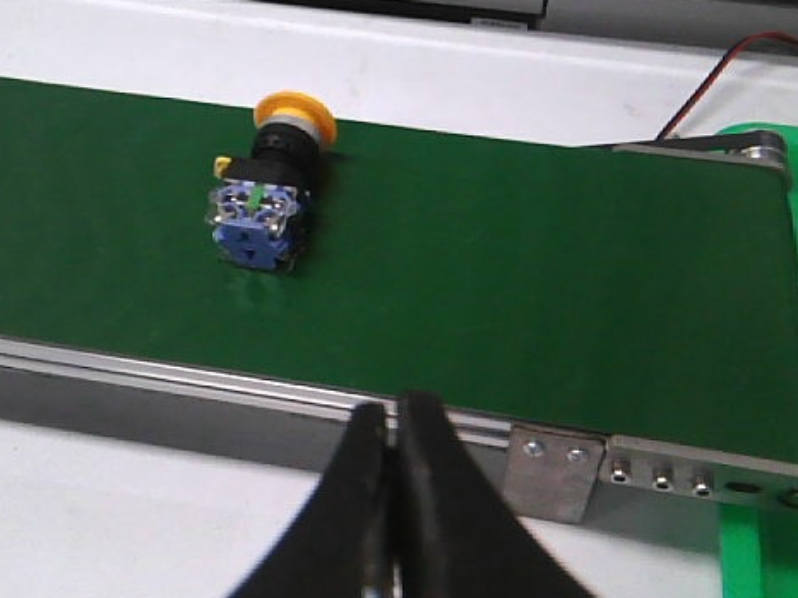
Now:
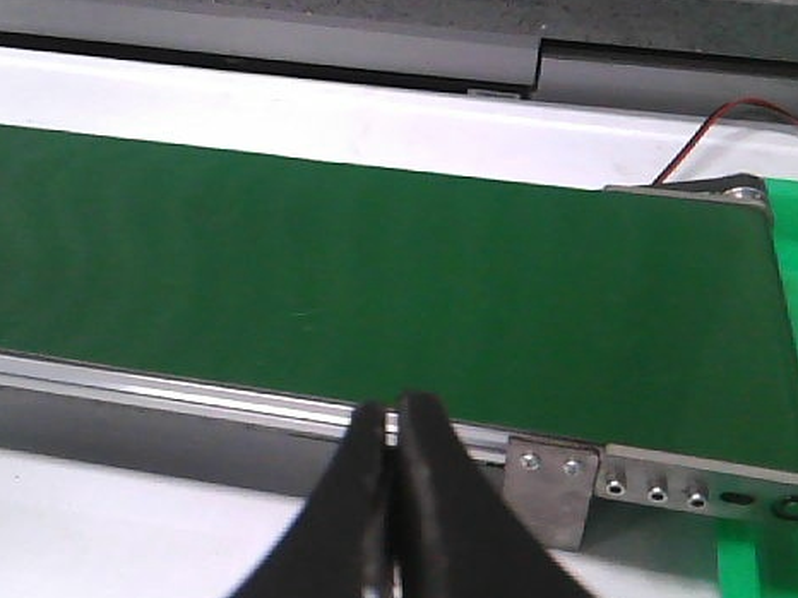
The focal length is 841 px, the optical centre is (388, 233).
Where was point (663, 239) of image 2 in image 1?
[676, 204]
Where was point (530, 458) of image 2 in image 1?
[533, 446]
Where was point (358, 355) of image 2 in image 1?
[358, 337]
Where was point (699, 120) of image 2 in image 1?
[716, 55]
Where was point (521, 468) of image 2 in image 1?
[524, 455]
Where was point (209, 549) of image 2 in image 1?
[210, 523]
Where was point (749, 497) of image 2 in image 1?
[755, 487]
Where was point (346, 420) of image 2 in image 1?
[345, 411]
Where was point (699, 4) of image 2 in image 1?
out of view
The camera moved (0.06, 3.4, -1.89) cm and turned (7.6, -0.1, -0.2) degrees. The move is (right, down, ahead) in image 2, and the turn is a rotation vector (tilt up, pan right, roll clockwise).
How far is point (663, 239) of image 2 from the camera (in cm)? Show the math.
Same point in image 1: (676, 204)
Lens distortion: small
Corrected for the turn = (676, 204) rotated by (-7.6, 0.1, 0.2) degrees = (679, 317)
Disparity in y = 317 - 239 = 78 px
Pixels from centre = 317 - 233 = 84 px
Depth = (focal length · move down - pixels from centre · move ahead) / disparity = (841 · 3.4 - 84 · (-1.89)) / 78 = (2859.4 - (-158.76)) / 78 = 3018.16 / 78 = 38.7 cm
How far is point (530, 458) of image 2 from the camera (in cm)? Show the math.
Same point in image 1: (533, 446)
Lens distortion: small
Corrected for the turn = (533, 446) rotated by (-7.6, 0.1, 0.2) degrees = (540, 570)
Disparity in y = 570 - 458 = 112 px
Pixels from centre = 570 - 233 = 337 px
Depth = (focal length · move down - pixels from centre · move ahead) / disparity = (841 · 3.4 - 337 · (-1.89)) / 112 = (2859.4 - (-636.93)) / 112 = 3496.33 / 112 = 31.2 cm
